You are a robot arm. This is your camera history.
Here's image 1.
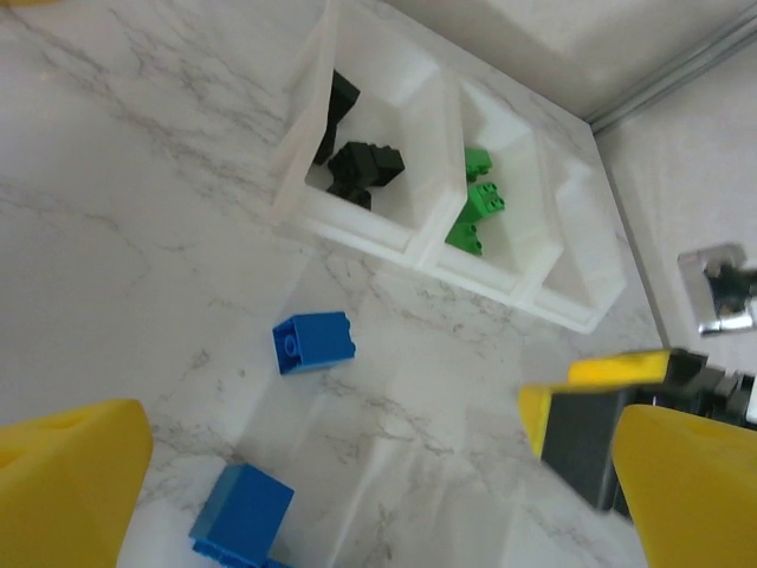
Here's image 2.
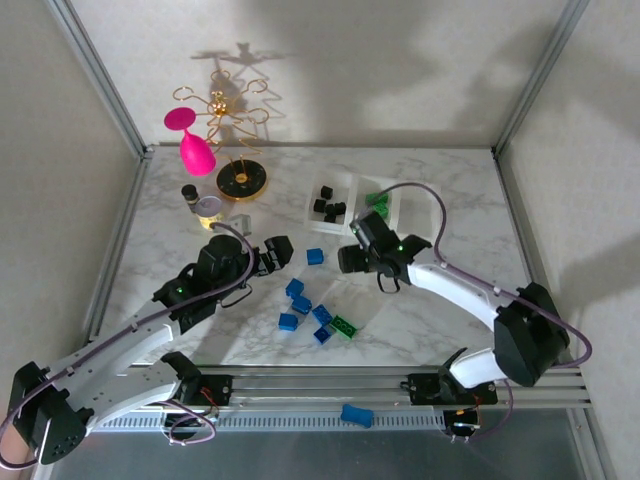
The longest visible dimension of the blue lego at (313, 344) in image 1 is 4.9 cm.
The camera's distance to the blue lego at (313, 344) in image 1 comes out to 28.3 cm.
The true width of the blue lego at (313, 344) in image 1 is 3.4 cm.
